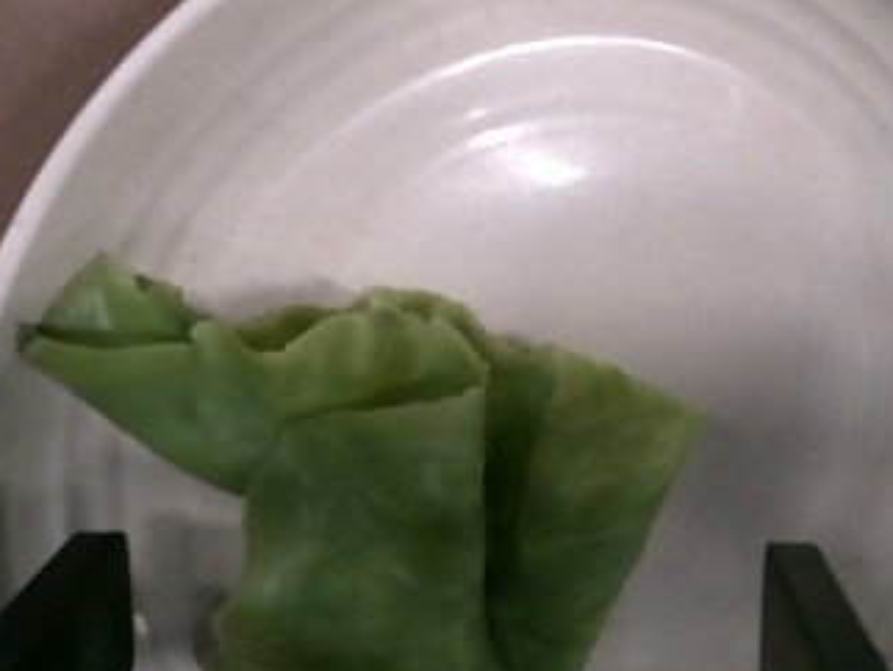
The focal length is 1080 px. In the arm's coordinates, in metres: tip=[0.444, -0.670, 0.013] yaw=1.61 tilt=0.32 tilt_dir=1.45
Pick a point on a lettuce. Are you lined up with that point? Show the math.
Lettuce: at (456, 486)
Spot straight below the gripper: (448, 592)
Error right in the image ≈ -0.003 m
Error up in the image ≈ 0.025 m
Image right, in the arm's axes = (cos(yaw), sin(yaw)) = (cos(1.61), sin(1.61)) = (-0.039, 0.999)
Image up, in the arm's axes = (-sin(yaw), cos(yaw)) = (-0.999, -0.039)
Move = error right × image right + error up × image up = -0.003 × (-0.039, 0.999) + 0.025 × (-0.999, -0.039) = (-0.025, -0.004) m
Target = tip + move = (0.444, -0.670) + (-0.025, -0.004) = (0.419, -0.674) m
Distance to move = √((-0.025)² + (-0.004)²) = 0.025 m
Lined up (within 0.02 m)? 0.025 ≥ 0.02, so no
